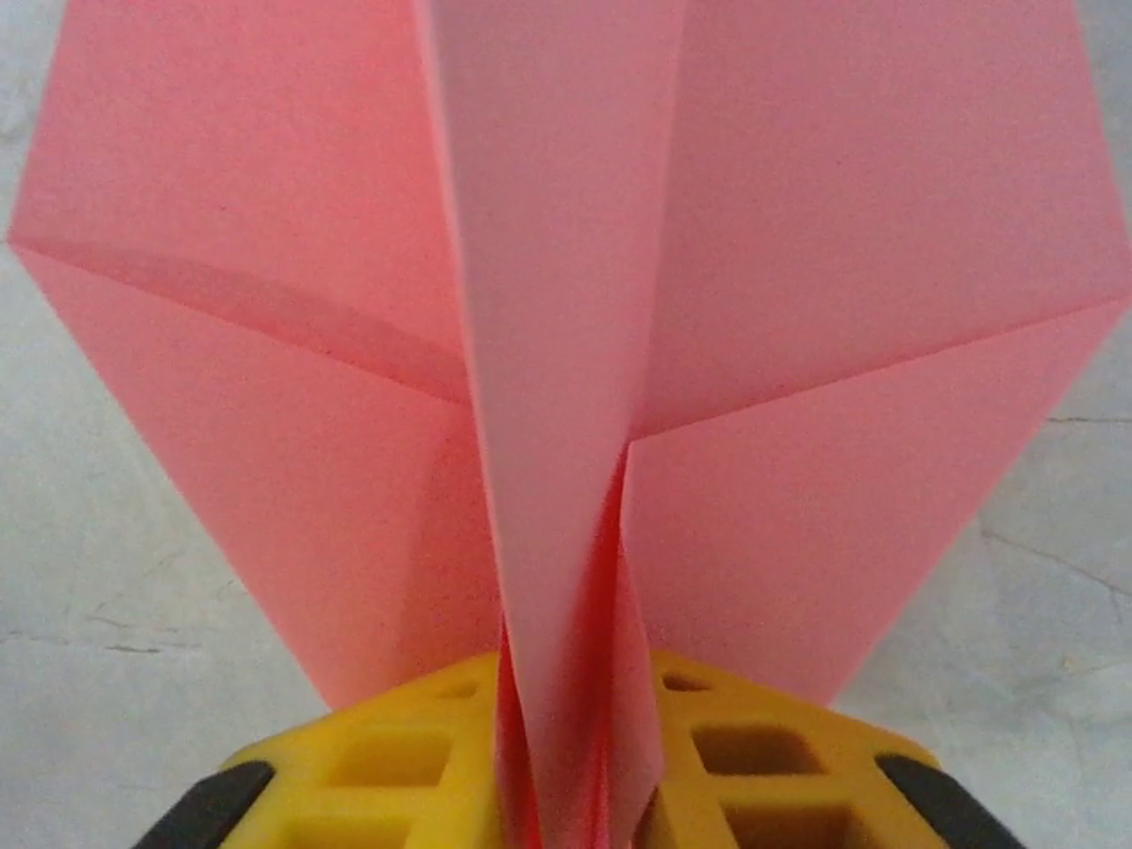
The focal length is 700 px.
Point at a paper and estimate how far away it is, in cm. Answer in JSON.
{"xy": [623, 328], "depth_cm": 8.0}
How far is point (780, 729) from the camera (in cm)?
6.9
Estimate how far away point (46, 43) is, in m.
0.092
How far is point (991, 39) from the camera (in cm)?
7.3
